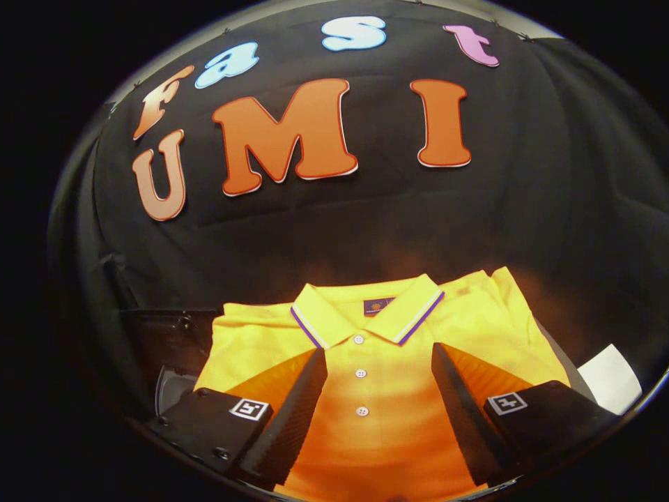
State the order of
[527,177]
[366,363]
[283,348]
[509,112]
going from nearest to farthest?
[366,363]
[283,348]
[509,112]
[527,177]

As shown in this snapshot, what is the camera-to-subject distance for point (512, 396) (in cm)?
5.0

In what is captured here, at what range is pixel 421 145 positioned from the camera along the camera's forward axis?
50.9 centimetres

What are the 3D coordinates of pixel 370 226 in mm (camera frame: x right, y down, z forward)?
(100, -80, 625)

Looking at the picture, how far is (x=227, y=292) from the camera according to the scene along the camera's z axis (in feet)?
2.436

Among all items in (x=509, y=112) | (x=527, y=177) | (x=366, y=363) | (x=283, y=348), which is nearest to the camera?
(x=366, y=363)

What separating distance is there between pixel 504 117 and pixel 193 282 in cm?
127.3

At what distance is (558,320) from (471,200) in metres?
0.820

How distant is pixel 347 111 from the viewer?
1.562 ft

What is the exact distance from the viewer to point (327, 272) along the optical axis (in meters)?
0.696

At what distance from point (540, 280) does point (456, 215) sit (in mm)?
635

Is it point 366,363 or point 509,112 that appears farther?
point 509,112

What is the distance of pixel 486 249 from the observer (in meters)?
0.635

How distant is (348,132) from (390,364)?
0.576 m

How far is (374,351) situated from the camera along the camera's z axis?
0.702 feet

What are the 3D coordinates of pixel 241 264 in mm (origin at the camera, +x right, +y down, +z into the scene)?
(-307, 48, 689)

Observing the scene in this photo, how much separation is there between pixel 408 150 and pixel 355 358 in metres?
0.563

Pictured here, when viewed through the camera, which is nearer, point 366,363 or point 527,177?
point 366,363

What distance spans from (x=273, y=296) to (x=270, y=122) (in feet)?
2.038

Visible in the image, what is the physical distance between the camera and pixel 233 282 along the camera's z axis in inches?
28.39

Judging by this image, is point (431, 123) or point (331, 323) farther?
point (431, 123)

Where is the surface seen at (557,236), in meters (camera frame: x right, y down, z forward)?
(0.918, -0.083, 0.585)

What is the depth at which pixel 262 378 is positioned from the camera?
106 mm
